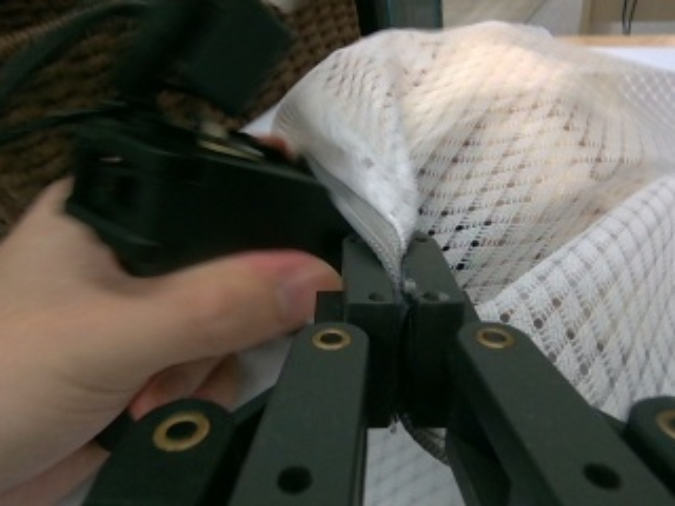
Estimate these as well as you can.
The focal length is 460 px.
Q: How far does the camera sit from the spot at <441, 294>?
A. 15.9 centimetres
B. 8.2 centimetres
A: B
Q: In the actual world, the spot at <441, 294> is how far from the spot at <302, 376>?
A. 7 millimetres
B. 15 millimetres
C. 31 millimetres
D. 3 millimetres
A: C
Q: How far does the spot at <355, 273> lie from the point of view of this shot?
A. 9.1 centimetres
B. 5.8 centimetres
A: A
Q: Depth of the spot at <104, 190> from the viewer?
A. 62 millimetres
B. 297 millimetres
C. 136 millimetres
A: C
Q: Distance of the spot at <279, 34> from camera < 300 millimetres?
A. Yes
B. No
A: A
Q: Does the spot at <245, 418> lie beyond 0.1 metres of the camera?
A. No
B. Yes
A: A
